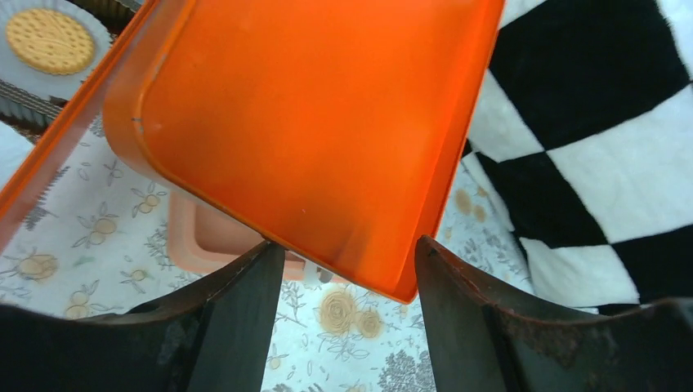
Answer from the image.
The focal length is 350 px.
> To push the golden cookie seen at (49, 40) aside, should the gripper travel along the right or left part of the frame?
left
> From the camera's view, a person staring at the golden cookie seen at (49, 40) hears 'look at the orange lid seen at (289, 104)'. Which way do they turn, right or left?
right
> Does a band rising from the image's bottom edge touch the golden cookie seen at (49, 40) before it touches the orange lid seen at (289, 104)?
no
